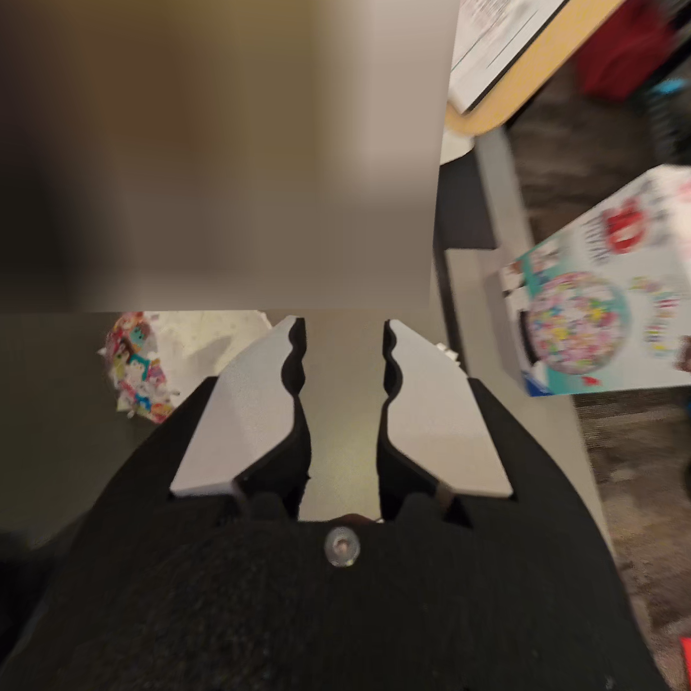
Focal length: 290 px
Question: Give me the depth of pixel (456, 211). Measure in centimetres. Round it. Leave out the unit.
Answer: 45

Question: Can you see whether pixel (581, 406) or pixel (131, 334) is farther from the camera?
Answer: pixel (581, 406)

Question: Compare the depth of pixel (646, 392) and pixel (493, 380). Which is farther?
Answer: pixel (646, 392)

